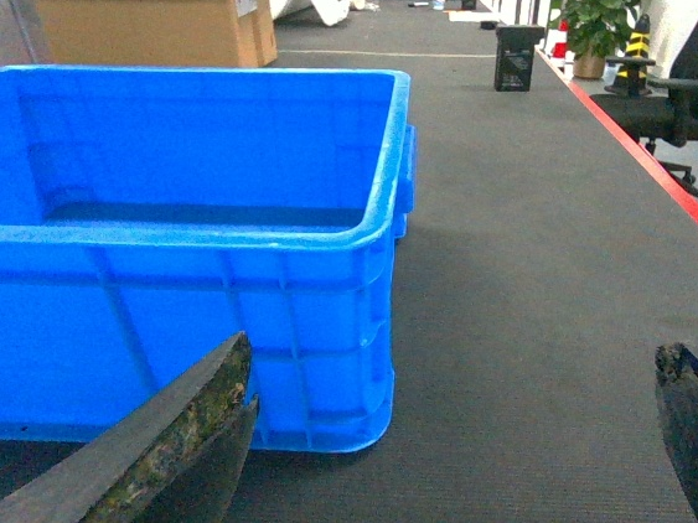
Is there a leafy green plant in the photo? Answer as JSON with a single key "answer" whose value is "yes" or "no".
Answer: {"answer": "yes"}
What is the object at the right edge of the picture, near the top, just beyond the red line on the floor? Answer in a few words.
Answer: A black office chair
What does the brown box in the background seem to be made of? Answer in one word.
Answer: Cardboard
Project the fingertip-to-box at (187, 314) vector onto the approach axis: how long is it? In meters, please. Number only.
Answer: 0.126
